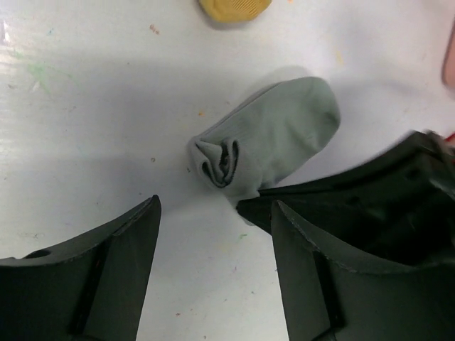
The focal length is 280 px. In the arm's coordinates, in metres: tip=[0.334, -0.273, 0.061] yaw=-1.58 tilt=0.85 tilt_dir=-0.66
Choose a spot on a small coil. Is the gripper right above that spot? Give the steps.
Small coil: at (219, 162)
Spot straight below the gripper: (176, 183)
Error right in the picture ≈ 0.019 m
Error up in the picture ≈ 0.017 m
Picture right, in the arm's axes = (cos(yaw), sin(yaw)) = (cos(-1.58), sin(-1.58)) = (-0.009, -1.000)
Picture up, in the arm's axes = (-sin(yaw), cos(yaw)) = (1.000, -0.009)
Move = error right * picture right + error up * picture up = 0.019 * (-0.009, -1.000) + 0.017 * (1.000, -0.009) = (0.017, -0.019) m
Goal = tip + move = (0.334, -0.273) + (0.017, -0.019) = (0.351, -0.292) m
Distance to move = sqrt(0.017^2 + (-0.019)^2) = 0.025 m
Lined up (within 0.02 m)? 0.025 >= 0.02, so no
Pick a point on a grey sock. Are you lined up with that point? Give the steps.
Grey sock: at (278, 135)
Spot straight below the gripper: (176, 183)
Error right in the picture ≈ 0.081 m
Error up in the picture ≈ 0.030 m
Picture right, in the arm's axes = (cos(yaw), sin(yaw)) = (cos(-1.58), sin(-1.58)) = (-0.009, -1.000)
Picture up, in the arm's axes = (-sin(yaw), cos(yaw)) = (1.000, -0.009)
Move = error right * picture right + error up * picture up = 0.081 * (-0.009, -1.000) + 0.030 * (1.000, -0.009) = (0.029, -0.081) m
Goal = tip + move = (0.334, -0.273) + (0.029, -0.081) = (0.363, -0.354) m
Distance to move = sqrt(0.029^2 + (-0.081)^2) = 0.086 m
Lined up (within 0.02 m)? 0.086 >= 0.02, so no
